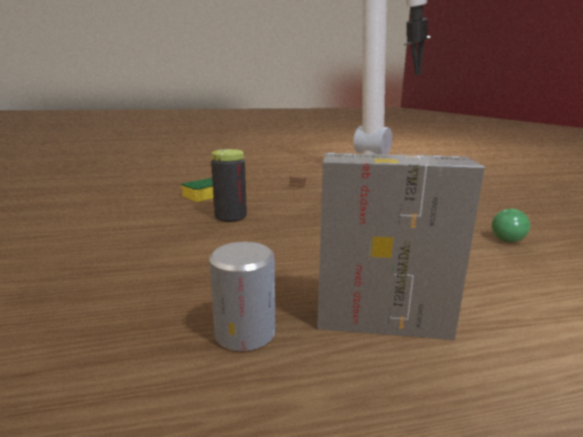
Q1. Give the range difference of the spot at (390, 137) relative to the sponge at (198, 189). (in millimeters) Roughly is fine.
A1. roughly 220mm

Q2. Between the can at (243, 295) and the sponge at (198, 189), what's the distance? (in millimeters) Roughly is fine.
A2. roughly 634mm

Q3. What is the distance between the camera and the jar at (229, 185)? (in millimeters) Roughly is fine.
A3. roughly 830mm

Q4. From the camera, how far is the box at (395, 242)? (in millimeters) Roughly is fine.
A4. roughly 434mm

